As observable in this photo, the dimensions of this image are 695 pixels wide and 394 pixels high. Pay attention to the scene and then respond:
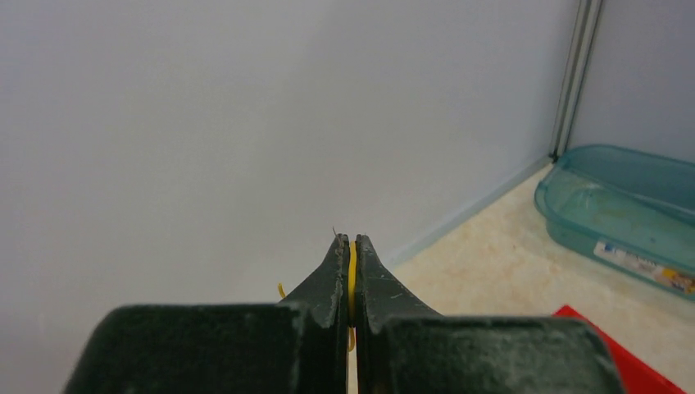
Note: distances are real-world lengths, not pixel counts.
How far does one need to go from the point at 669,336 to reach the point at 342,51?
589 millimetres

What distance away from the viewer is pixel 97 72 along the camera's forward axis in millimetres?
313

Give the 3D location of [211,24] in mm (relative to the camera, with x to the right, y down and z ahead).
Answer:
(-139, -168, 342)

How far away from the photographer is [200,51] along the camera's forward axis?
1.144 feet

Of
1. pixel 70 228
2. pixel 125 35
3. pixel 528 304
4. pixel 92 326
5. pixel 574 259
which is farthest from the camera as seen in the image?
pixel 574 259

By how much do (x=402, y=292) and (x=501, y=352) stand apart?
5.6 centimetres

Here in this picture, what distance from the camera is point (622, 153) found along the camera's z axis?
678mm

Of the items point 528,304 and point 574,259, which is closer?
point 528,304

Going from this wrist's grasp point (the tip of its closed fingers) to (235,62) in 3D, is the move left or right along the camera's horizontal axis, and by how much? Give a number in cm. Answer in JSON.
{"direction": "left", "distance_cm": 12.4}

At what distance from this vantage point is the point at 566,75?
0.72 meters

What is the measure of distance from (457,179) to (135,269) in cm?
55.1

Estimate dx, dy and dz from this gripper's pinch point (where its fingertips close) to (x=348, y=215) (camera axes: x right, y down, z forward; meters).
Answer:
(-0.008, 0.010, 0.428)

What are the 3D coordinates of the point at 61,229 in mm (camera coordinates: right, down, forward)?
(-301, 33, 360)

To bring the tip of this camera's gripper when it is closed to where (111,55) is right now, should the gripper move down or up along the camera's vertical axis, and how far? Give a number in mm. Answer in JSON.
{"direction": "up", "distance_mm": 145}

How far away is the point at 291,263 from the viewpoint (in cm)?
56.1

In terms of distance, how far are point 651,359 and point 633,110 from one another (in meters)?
0.45

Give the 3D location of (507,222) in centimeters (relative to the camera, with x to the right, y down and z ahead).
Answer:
(30.4, 4.9, 69.4)

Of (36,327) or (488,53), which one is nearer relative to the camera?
(36,327)

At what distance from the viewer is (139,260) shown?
0.42 m

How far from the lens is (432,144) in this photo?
60.2 cm

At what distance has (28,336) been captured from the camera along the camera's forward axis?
396 millimetres

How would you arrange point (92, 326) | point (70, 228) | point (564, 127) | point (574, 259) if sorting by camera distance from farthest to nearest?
point (564, 127)
point (574, 259)
point (92, 326)
point (70, 228)

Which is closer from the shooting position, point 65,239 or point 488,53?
point 65,239

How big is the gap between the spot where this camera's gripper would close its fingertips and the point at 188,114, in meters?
0.30

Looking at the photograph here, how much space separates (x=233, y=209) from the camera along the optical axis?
1.505 ft

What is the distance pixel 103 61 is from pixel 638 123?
85.3 centimetres

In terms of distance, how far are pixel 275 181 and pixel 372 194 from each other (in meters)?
0.17
